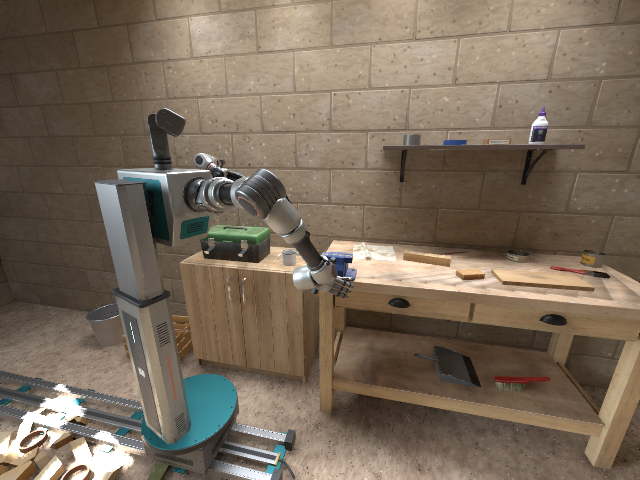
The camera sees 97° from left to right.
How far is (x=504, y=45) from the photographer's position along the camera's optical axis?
1.442 meters

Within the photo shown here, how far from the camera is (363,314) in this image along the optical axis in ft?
6.782

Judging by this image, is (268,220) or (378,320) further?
(378,320)

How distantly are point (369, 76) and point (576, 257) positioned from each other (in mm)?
1568

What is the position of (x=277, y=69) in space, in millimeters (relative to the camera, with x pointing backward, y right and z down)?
(-1717, -257, -1030)

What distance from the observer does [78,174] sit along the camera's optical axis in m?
2.276

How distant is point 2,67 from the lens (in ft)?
7.040

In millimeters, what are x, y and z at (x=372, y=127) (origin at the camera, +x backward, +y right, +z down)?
(-1690, 312, -669)

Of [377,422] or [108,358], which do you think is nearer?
[377,422]

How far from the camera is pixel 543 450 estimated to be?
145.9 centimetres

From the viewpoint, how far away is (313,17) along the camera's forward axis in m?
1.595

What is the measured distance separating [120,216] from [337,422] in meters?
1.498

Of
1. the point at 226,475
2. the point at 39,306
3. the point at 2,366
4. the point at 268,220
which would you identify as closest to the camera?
the point at 268,220

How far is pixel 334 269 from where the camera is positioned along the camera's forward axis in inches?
35.33

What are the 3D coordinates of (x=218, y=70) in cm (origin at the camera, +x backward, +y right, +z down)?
(-179.6, -64.1, -107.1)

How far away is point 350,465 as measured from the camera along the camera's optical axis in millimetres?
1390

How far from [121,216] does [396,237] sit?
147.0 centimetres

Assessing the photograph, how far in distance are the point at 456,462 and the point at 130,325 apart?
5.348 feet

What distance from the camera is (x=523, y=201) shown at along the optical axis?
1626 mm

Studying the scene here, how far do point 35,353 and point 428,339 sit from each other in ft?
9.567

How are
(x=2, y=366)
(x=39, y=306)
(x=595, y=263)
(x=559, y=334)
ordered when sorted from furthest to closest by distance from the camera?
(x=39, y=306)
(x=2, y=366)
(x=559, y=334)
(x=595, y=263)

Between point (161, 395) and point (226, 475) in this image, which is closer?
point (161, 395)

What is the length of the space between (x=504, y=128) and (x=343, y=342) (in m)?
1.581
